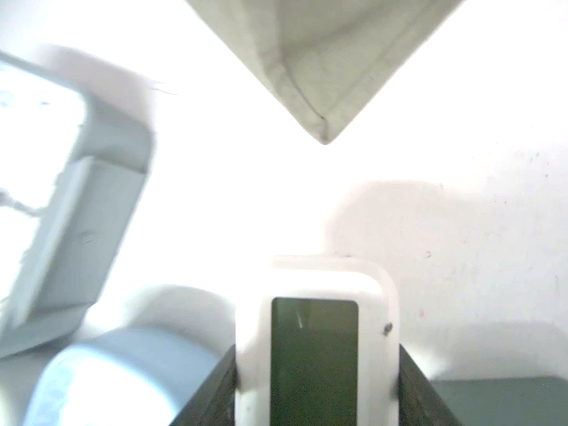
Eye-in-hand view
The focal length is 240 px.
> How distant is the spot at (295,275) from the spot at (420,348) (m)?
Roughly 0.108 metres in a straight line.
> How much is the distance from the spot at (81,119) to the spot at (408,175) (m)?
Best guess: 0.188 metres.
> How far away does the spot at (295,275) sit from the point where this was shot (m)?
I'd say 0.072 metres.
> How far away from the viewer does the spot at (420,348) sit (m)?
I'd estimate 0.131 metres.
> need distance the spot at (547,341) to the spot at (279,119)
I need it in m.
They're about 0.193 metres apart.
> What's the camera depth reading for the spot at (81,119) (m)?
I'd say 0.134 metres.
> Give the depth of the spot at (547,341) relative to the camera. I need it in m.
Roughly 0.122 metres.
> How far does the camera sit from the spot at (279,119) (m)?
About 0.159 metres.
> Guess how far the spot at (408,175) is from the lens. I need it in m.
Its depth is about 0.145 metres.
